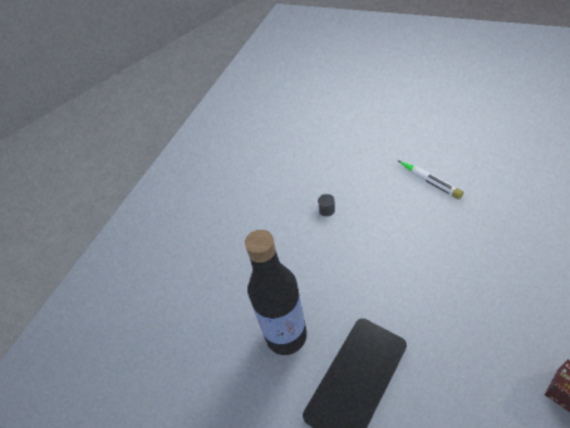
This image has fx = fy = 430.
- In this picture, how far from the camera is the marker at [433, 180], in inches?
- 29.7 inches
- The point at [32, 328] vs the phone at [354, 384], which is nearer the lens?
- the phone at [354, 384]
- Need depth of the bottle at [274, 296] from the camera. Use inches.
- 19.3 inches
